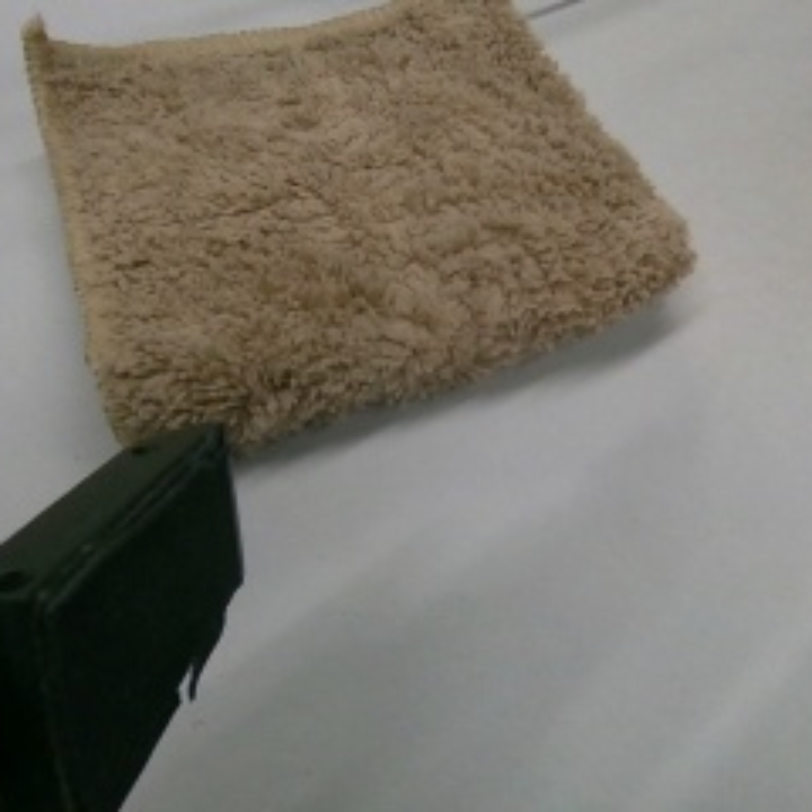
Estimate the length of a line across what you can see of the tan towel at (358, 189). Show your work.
Actual span ~ 12.6 cm
Opposite edges: (69, 249), (606, 138)
Span in pixels = sqrt((606 - 69)**2 + (249 - 138)**2) = 548 px
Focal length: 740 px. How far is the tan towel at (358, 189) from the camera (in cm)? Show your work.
Depth = focal length * actual span / span in pixels = 740 * 12.6 / 548 = 17.0 cm
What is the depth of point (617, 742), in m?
0.12
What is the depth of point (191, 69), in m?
0.19
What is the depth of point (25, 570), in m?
0.06
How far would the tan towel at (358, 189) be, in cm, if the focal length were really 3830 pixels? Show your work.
Depth = focal length * actual span / span in pixels = 3830 * 12.6 / 548 = 88.1 cm
